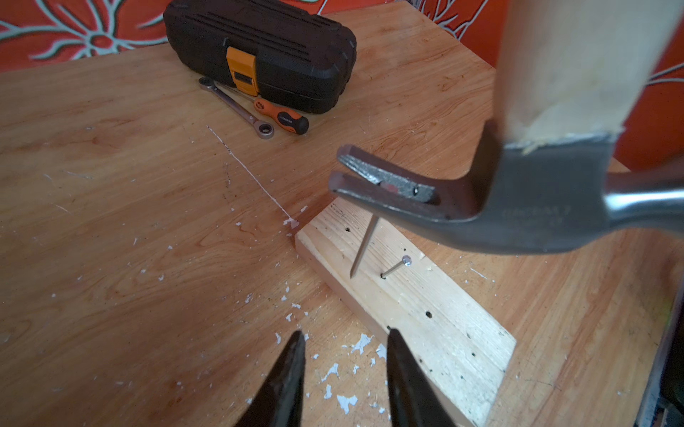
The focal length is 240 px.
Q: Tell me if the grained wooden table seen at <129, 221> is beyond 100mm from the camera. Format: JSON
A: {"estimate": true}
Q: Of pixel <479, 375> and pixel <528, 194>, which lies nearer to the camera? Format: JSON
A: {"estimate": "pixel <528, 194>"}
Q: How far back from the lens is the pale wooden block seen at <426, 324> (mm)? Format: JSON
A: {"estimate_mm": 201}
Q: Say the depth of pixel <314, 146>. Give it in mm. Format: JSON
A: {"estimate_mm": 329}
